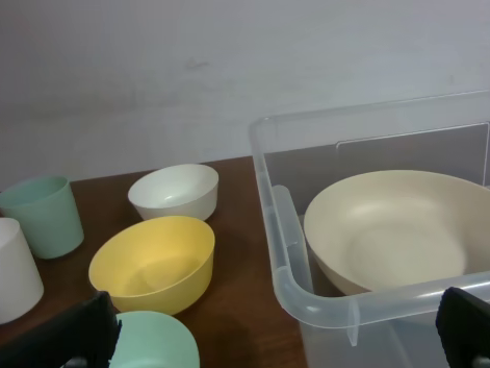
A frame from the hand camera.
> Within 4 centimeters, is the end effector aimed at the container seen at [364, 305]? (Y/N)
N
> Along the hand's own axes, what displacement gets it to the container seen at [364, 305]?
right by 4.0 centimeters, down by 4.6 centimeters, forward by 4.7 centimeters
